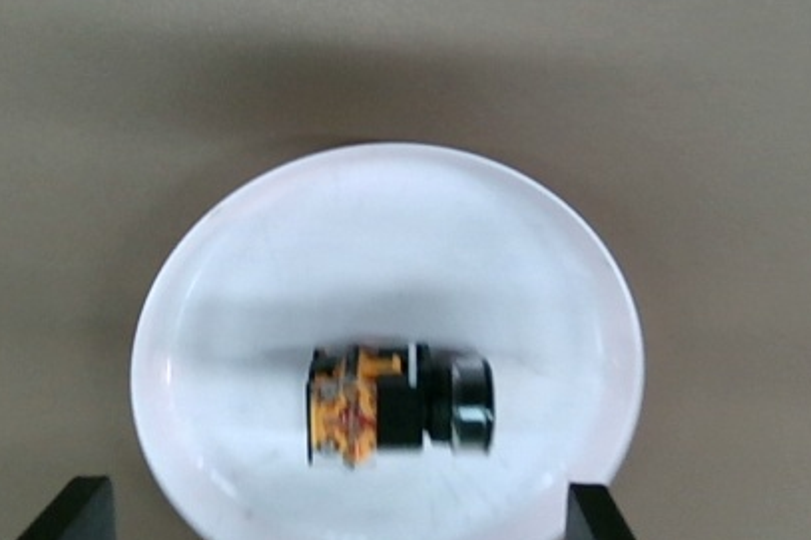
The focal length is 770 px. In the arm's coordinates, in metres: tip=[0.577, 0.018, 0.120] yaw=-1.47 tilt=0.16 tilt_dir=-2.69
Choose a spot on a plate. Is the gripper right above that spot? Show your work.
Plate: pixel (373, 246)
Going straight down, the gripper lands at: (344, 291)
Gap right in the picture ≈ 0.011 m
Gap up in the picture ≈ 0.018 m
Picture right, in the arm's axes = (cos(yaw), sin(yaw)) = (cos(-1.47), sin(-1.47)) = (0.101, -0.995)
Picture up, in the arm's axes = (-sin(yaw), cos(yaw)) = (0.995, 0.101)
Move = gap right × picture right + gap up × picture up = 0.011 × (0.101, -0.995) + 0.018 × (0.995, 0.101) = (0.019, -0.009) m
Goal = tip + move = (0.577, 0.018) + (0.019, -0.009) = (0.596, 0.009) m
Distance to move = √(0.019² + (-0.009)²) = 0.021 m
Lined up (within 0.02 m)? 0.021 ≥ 0.02, so no
